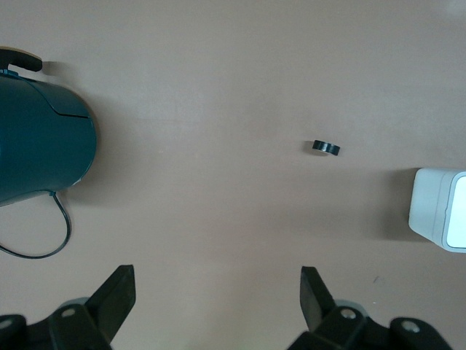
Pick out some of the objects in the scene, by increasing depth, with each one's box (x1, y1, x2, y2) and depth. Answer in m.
1. teal trash can: [0, 47, 96, 206]; 0.449 m
2. white plastic container: [409, 168, 466, 253]; 0.526 m

